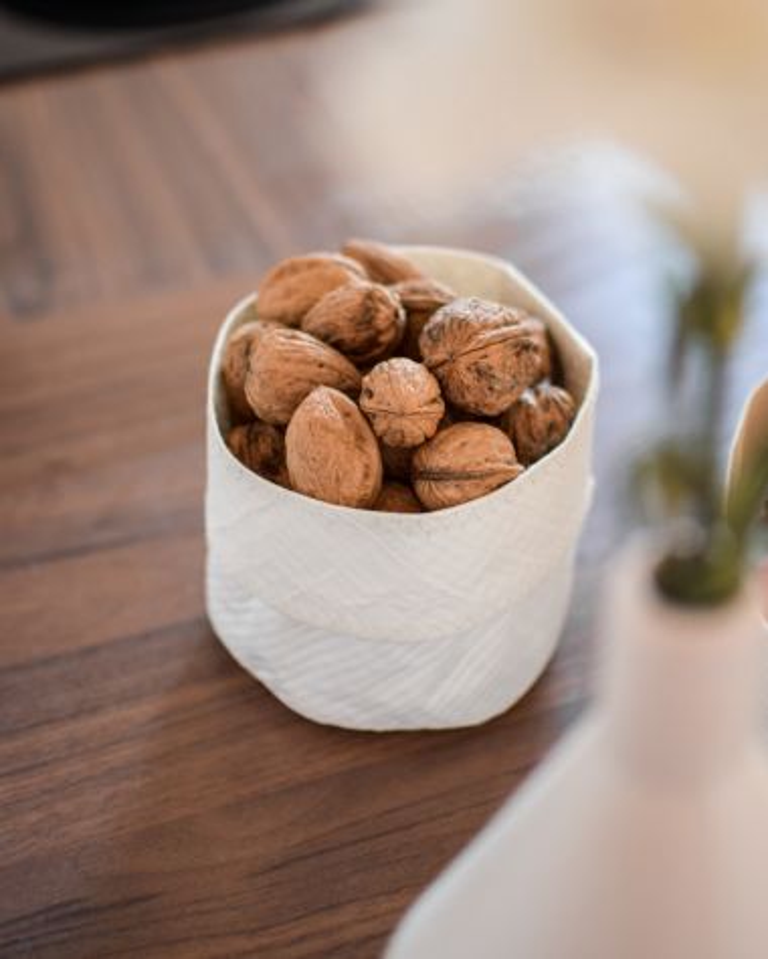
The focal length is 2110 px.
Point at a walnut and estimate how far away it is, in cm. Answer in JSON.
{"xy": [484, 354], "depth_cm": 62.7}
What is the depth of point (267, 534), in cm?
62.1
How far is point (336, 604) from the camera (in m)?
0.618
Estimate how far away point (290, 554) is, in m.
0.618
